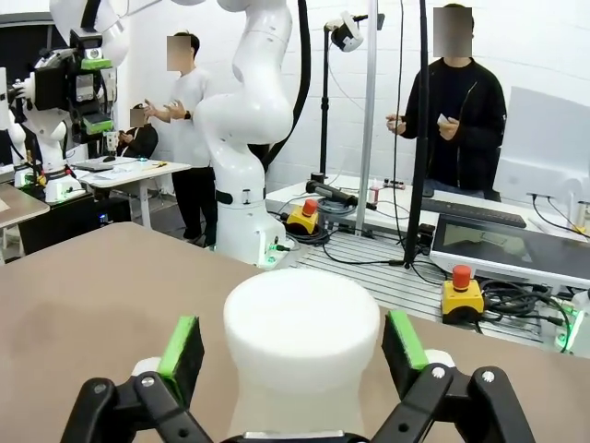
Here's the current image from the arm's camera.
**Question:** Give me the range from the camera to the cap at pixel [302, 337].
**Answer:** The distance between the camera and the cap at pixel [302, 337] comes out to 9.0 cm.

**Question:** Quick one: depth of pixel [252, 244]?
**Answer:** The estimated depth of pixel [252, 244] from the camera is 73.8 cm.

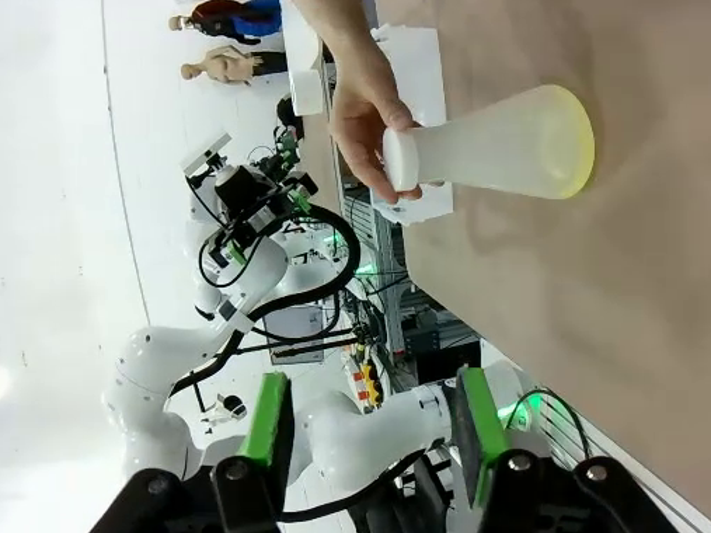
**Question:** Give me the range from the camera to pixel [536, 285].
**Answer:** The distance between the camera and pixel [536, 285] comes out to 53.0 cm.

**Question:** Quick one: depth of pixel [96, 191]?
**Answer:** The estimated depth of pixel [96, 191] from the camera is 417.2 cm.

